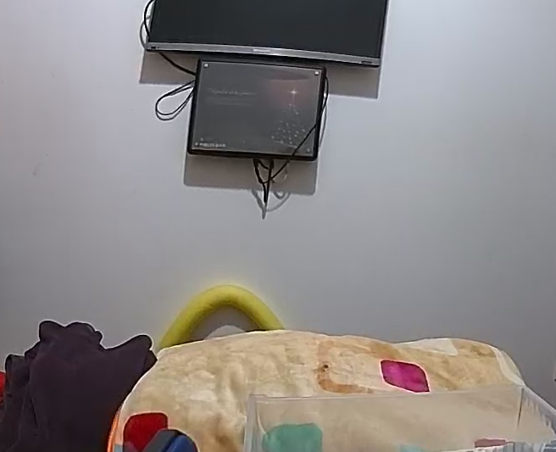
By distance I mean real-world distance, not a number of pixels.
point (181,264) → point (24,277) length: 0.6 meters
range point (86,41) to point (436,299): 1.5 meters
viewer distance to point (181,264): 1.7 meters
